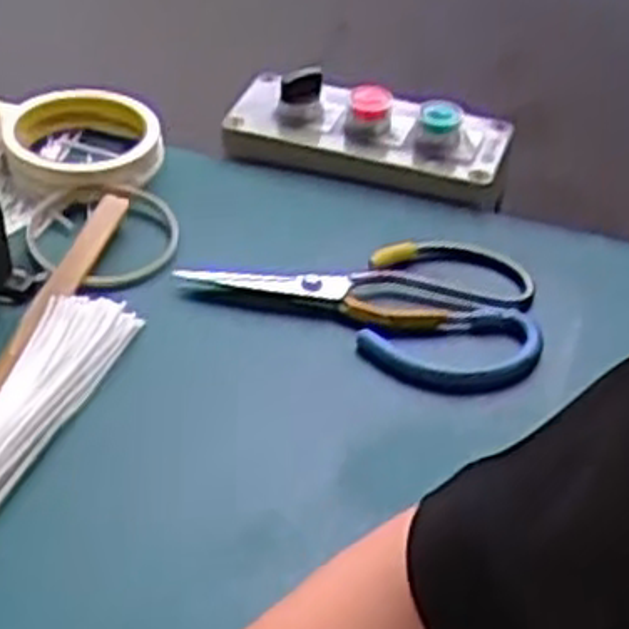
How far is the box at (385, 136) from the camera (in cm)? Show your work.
Edges: (228, 110), (504, 165)
Physical span ≈ 18.1 cm
Span in pixels = √((504 − 228)² + (165 − 110)²) = 281 px
Focal length ≈ 1160 px
Distance from the camera = focal length × physical span ÷ span in pixels = 1160 × 18.1 ÷ 281 = 74.7 cm
